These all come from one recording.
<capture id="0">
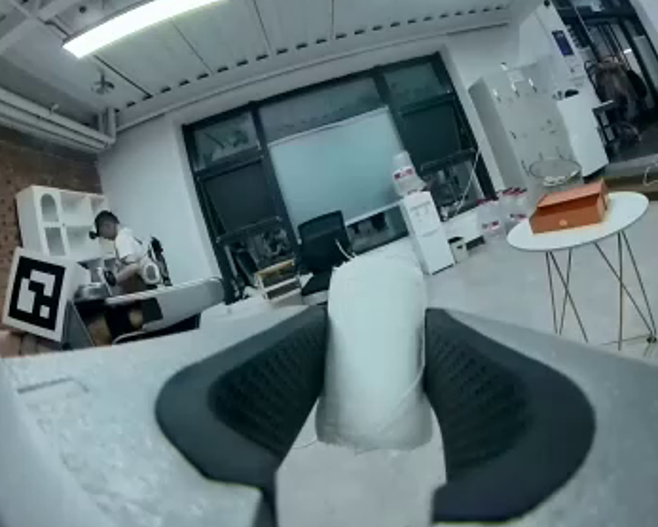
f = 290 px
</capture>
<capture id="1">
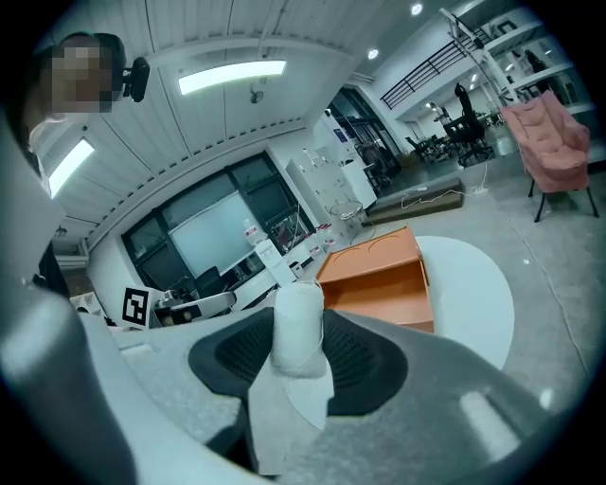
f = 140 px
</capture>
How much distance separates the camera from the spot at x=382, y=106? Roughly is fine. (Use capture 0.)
I'd estimate 3.3m.
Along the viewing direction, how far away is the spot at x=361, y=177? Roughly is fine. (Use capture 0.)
That's 3.4m.
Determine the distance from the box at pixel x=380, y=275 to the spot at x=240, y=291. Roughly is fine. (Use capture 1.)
I get 2.6m.
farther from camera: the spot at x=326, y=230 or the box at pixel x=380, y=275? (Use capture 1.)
The spot at x=326, y=230 is farther.
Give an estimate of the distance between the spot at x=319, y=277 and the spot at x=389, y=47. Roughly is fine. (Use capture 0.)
About 2.8m, straight-line.
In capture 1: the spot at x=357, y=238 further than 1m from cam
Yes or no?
yes
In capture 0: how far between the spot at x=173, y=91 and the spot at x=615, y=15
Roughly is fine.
Just about 8.3m.
